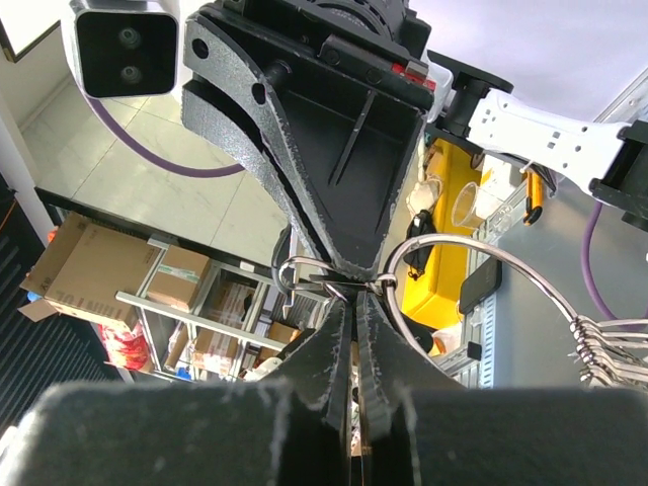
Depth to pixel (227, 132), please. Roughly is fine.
19 cm
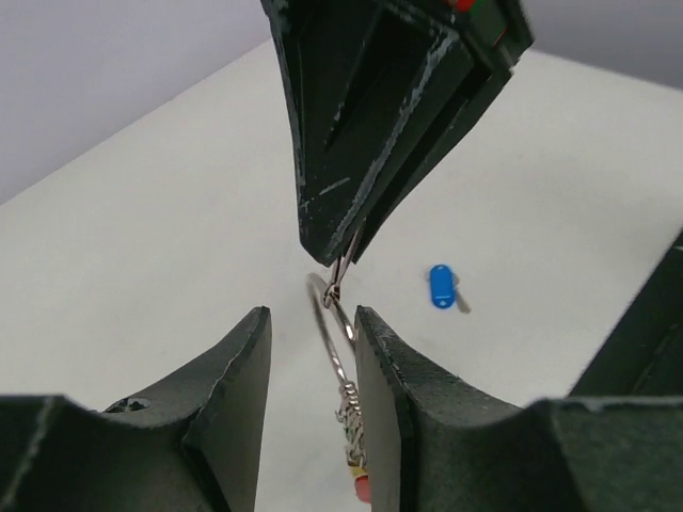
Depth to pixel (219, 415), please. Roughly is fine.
7 cm
